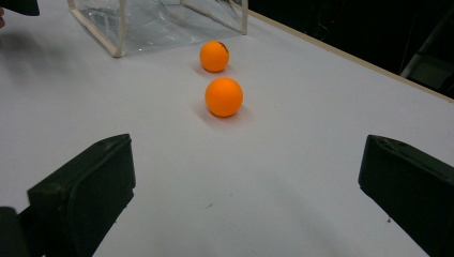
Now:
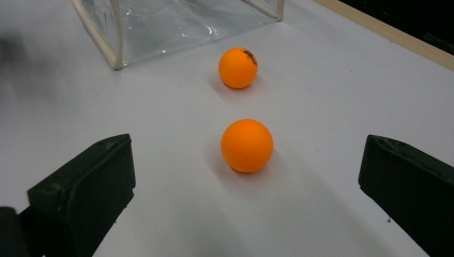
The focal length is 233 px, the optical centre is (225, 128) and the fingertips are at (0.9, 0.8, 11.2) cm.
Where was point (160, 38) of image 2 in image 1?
[150, 39]
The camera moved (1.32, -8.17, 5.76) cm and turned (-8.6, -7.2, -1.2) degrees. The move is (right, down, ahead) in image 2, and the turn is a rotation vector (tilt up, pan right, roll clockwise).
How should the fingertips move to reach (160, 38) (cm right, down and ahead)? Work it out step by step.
Match in image 1: (150, 39)
Lens distortion: small
Without the rotation = (150, 39) rotated by (8.6, 7.2, 1.2) degrees = (179, -1)
Parallax in y = -1 - 38 = -39 px
Pixels from centre = -1 - 128 = -129 px
Depth = (focal length * move down - pixels from centre * move ahead) / parallax = (233 * (-8.17) - (-129) * 5.76) / (-39) = (-1903.61 - (-743.04)) / (-39) = -1160.57 / (-39) = 29.8 cm
Right of the camera ≈ -8.5 cm
Down from the camera ≈ -11.6 cm
From the fingertips = (right, down, depth) - fingertips = (-8.5, -11.6, 29.8) - (0.9, 0.8, 11.2) = (-9.4, -12.4, 18.6) cm
Would the fingertips close on that exact spot? no
